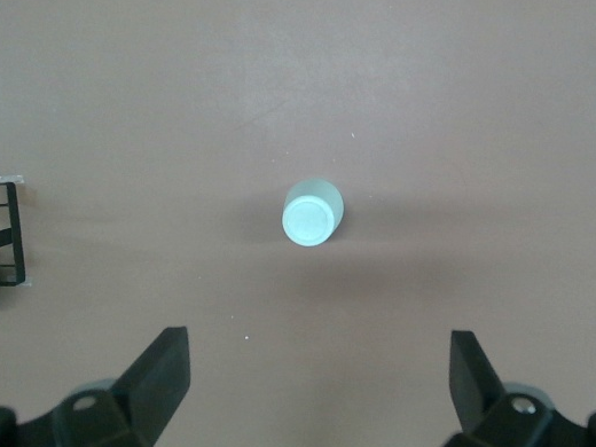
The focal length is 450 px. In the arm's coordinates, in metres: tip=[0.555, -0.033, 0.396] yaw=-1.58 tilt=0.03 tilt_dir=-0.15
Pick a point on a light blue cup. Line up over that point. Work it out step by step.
Light blue cup: pixel (313, 203)
Going straight down, the gripper lands at: (340, 203)
Offset right in the image ~ -0.028 m
Offset up in the image ~ 0.009 m
Image right, in the arm's axes = (cos(yaw), sin(yaw)) = (cos(-1.58), sin(-1.58)) = (-0.009, -1.000)
Image up, in the arm's axes = (-sin(yaw), cos(yaw)) = (1.000, -0.009)
Move = offset right * image right + offset up * image up = -0.028 * (-0.009, -1.000) + 0.009 * (1.000, -0.009) = (0.009, 0.028) m
Goal = tip + move = (0.555, -0.033) + (0.009, 0.028) = (0.564, -0.005) m
Distance to move = sqrt(0.009**2 + 0.028**2) = 0.029 m
Lined up to begin with (within 0.02 m)? 0.029 >= 0.02, so no
